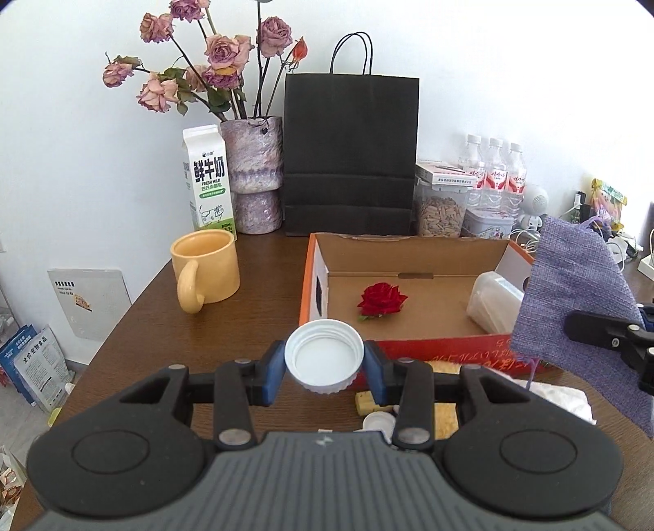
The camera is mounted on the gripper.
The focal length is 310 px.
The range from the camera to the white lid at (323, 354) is 15 centimeters.
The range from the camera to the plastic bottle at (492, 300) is 33 centimeters.
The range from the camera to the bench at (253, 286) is 45 centimeters.
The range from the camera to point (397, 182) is 56 centimeters.
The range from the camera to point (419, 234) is 62 centimeters.
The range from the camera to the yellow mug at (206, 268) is 38 centimeters.
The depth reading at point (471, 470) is 4 centimeters.
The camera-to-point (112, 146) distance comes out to 62 centimeters.
